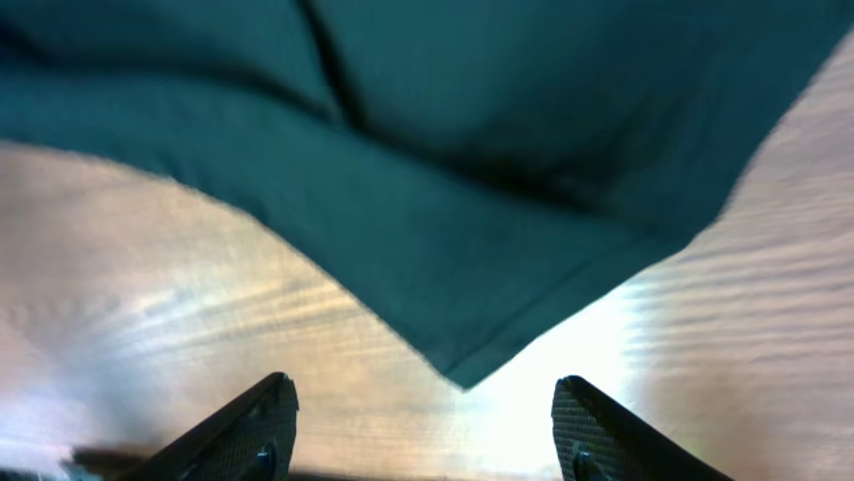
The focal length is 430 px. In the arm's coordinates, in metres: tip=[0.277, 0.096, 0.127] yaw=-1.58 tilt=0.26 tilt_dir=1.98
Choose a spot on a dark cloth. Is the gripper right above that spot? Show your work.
Dark cloth: pixel (487, 147)
Where the gripper would land: (492, 170)
Offset right in the image ≈ -0.003 m
Offset up in the image ≈ 0.011 m
Image right, in the arm's axes = (cos(yaw), sin(yaw)) = (cos(-1.58), sin(-1.58)) = (-0.009, -1.000)
Image up, in the arm's axes = (-sin(yaw), cos(yaw)) = (1.000, -0.009)
Move = offset right × image right + offset up × image up = -0.003 × (-0.009, -1.000) + 0.011 × (1.000, -0.009) = (0.011, 0.003) m
Target = tip + move = (0.277, 0.096) + (0.011, 0.003) = (0.288, 0.099) m
Length of the move = √(0.011² + 0.003²) = 0.011 m
Lined up (within 0.02 m)? 0.011 < 0.02, so yes
